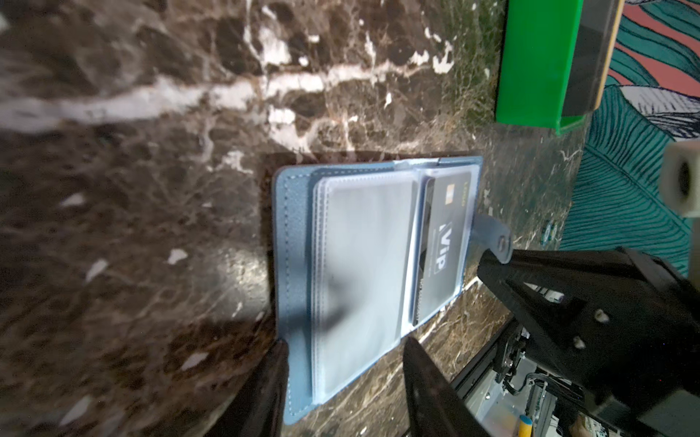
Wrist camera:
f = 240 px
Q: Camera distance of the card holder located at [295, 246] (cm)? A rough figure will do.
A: around 9 centimeters
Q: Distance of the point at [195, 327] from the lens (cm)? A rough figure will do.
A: around 8 centimeters
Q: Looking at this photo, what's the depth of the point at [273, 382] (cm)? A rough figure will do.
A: around 8 centimeters
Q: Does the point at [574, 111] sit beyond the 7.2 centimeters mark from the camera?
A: yes
